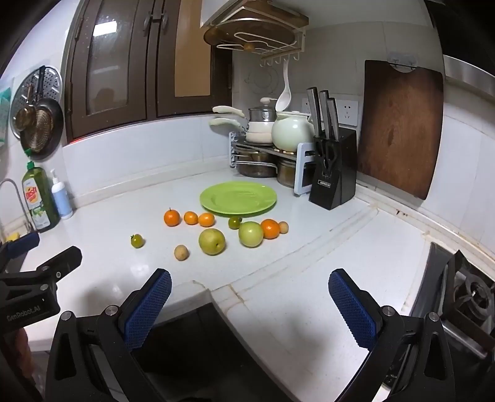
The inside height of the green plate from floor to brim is 15 millimetres.
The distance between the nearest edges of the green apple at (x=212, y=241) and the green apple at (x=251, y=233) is 30 millimetres.
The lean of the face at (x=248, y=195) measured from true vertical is 87 degrees.
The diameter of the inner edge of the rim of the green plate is 193 millimetres.
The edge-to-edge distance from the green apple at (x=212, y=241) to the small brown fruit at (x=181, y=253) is 24 millimetres.
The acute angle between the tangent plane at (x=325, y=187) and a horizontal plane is 83 degrees.
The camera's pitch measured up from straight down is 64 degrees.
